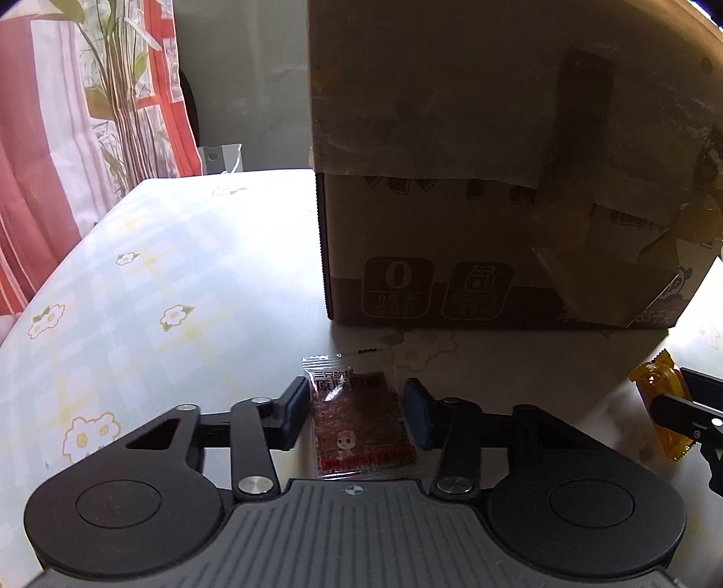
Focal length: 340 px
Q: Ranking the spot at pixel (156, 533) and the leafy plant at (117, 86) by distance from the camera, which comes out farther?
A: The leafy plant at (117, 86) lies farther out.
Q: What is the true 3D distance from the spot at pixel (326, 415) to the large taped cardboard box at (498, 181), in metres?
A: I get 0.134 metres.
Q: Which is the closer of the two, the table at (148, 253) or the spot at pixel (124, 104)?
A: Closer: the table at (148, 253)
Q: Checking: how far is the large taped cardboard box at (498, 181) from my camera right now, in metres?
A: Looks like 0.126 metres.
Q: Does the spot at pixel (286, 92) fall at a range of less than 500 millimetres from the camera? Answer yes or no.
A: no
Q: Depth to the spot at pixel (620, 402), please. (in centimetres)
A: The spot at pixel (620, 402) sits about 15.6 centimetres away.
